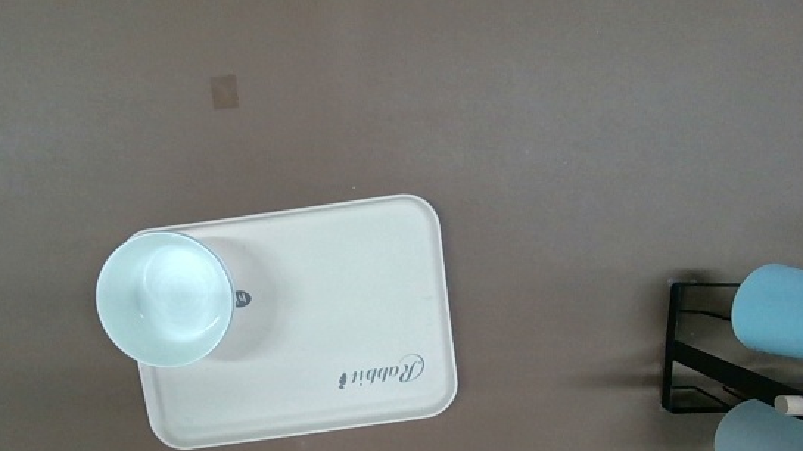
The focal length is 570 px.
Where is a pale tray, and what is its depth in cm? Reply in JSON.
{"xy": [332, 314], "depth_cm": 55.9}
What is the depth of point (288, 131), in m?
0.537
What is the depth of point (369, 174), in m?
0.543
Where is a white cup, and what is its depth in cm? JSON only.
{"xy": [167, 298], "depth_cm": 53.8}
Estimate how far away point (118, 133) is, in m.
0.535
